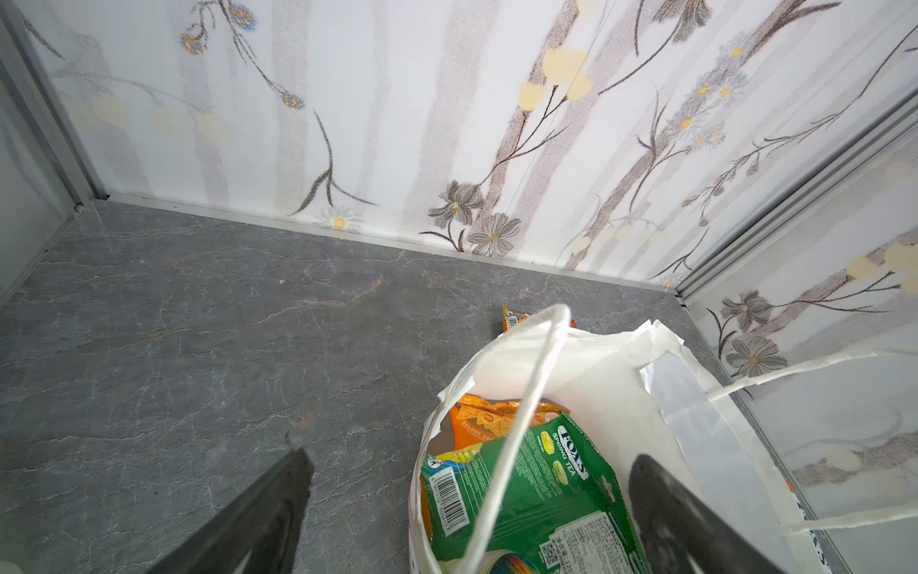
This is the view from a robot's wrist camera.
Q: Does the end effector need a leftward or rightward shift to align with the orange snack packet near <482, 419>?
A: Right.
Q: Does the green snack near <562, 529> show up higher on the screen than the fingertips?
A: Nope.
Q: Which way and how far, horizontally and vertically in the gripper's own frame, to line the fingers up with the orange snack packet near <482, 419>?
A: 15 millimeters to the right and 150 millimeters down.
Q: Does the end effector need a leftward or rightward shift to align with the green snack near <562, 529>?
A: Right.
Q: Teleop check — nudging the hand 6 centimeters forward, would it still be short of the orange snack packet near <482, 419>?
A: Yep.
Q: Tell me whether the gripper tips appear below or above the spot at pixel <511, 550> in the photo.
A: Above.
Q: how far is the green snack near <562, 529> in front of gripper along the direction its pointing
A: Roughly 66 millimeters.
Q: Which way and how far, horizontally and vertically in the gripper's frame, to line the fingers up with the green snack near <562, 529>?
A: 66 millimeters to the right and 155 millimeters down.
